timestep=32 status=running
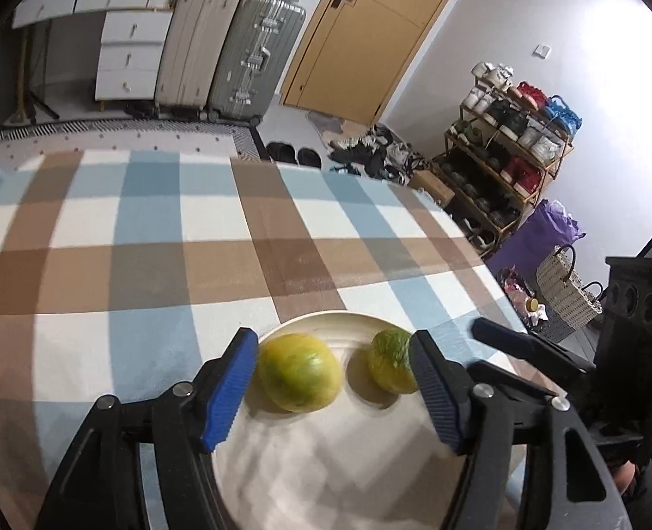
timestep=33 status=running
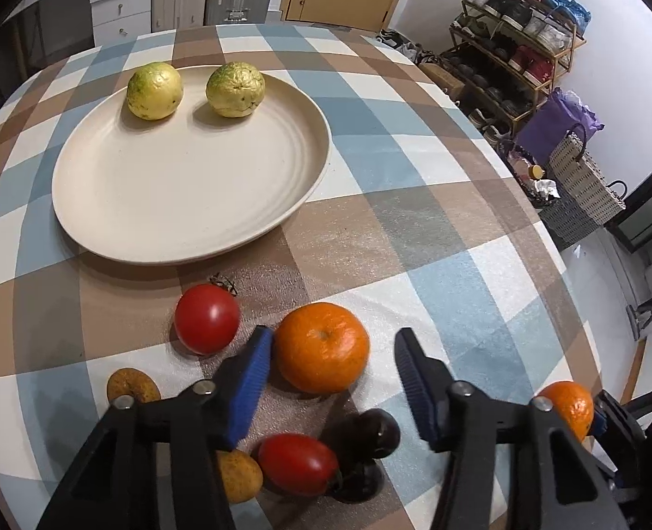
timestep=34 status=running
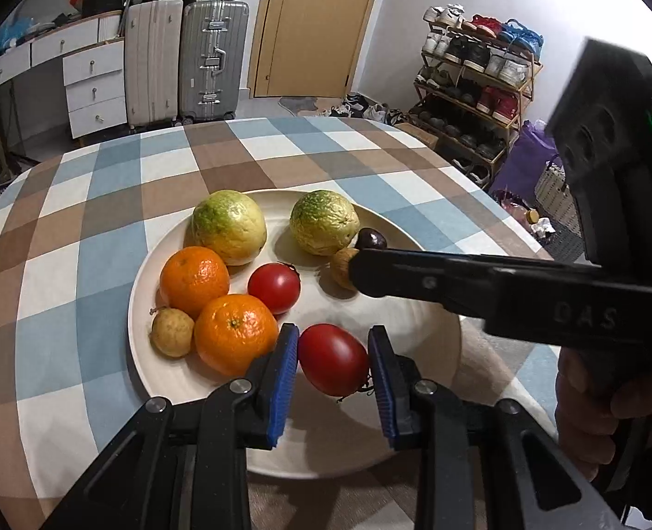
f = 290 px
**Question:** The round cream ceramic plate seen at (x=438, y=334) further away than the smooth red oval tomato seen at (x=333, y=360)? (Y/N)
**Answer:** Y

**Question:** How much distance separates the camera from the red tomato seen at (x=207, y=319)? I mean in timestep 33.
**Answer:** approx. 4.3in

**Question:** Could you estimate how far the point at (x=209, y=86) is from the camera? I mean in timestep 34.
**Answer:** approx. 48.1in

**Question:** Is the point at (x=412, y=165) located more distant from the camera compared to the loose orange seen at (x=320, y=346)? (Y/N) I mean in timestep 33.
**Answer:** Y

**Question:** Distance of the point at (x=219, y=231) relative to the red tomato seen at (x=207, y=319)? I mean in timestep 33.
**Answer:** approx. 2.4in

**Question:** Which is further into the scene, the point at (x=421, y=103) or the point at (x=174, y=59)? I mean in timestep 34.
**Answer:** the point at (x=421, y=103)

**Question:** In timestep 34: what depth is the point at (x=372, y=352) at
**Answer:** approx. 4.2in

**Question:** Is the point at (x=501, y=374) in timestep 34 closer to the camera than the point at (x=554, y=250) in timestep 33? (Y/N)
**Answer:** Y

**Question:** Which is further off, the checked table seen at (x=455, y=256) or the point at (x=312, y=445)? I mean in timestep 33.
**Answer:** the checked table seen at (x=455, y=256)

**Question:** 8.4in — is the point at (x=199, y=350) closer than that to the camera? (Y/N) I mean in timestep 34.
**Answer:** Y

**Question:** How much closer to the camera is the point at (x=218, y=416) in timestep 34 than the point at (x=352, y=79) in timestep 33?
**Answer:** 8.8in

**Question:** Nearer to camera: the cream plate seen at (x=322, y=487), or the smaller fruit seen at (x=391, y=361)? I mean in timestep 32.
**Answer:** the cream plate

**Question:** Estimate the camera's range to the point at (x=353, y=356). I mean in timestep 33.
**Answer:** approx. 4.4in

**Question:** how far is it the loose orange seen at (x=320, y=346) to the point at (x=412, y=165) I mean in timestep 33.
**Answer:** approx. 7.4in

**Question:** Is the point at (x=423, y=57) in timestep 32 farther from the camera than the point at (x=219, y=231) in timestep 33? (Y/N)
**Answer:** Y

